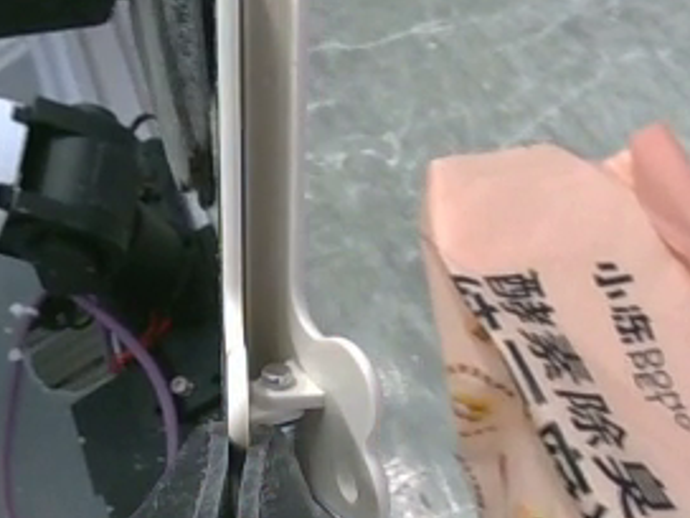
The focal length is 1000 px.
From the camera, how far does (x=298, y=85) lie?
0.459 feet

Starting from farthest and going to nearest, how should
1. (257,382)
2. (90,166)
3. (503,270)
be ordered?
(90,166) → (503,270) → (257,382)

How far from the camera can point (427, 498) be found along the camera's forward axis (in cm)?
50.6

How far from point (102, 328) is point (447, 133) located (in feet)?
0.787

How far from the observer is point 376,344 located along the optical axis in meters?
0.554

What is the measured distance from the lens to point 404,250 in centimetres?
57.2

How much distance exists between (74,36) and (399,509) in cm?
45.9

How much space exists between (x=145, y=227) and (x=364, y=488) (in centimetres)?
43.6

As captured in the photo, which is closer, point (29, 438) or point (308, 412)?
point (308, 412)

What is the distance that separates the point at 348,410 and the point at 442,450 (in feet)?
1.235

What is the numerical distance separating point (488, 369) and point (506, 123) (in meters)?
0.242

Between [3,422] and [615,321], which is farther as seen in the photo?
[3,422]

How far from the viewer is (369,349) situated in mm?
554

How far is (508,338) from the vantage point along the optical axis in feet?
1.088

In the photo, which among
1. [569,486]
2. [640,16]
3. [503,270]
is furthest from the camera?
[640,16]

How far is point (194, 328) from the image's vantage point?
1.952 ft

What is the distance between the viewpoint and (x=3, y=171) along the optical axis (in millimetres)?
492

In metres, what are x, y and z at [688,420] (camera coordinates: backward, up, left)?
(-0.345, -0.055, -0.117)

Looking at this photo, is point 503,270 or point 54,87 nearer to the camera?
point 503,270

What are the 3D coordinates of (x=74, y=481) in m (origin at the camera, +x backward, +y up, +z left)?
(-0.587, -0.134, 0.164)

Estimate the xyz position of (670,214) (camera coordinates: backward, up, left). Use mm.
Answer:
(-377, 16, -119)

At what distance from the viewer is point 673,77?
553 millimetres

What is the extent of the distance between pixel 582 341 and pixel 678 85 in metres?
0.253
